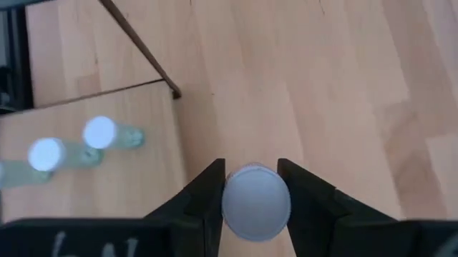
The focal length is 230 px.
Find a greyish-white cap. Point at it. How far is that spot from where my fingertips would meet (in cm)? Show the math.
Where the fingertips would meet: at (250, 168), depth ≈ 10.9 cm
Greyish-white cap: at (255, 202), depth ≈ 8.5 cm
Forward = object depth - fingertip depth = 8.5 - 10.9 = -2.4 cm
Right of the fingertips ≈ 0.0 cm
Down from the fingertips ≈ 0.8 cm
Total distance = sqrt(forward^2 + right^2 + down^2) = sqrt((-2.4)^2 + 0.0^2 + 0.8^2) = 2.5 cm
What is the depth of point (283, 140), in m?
0.283
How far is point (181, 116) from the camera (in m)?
0.293
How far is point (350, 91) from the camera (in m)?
0.285
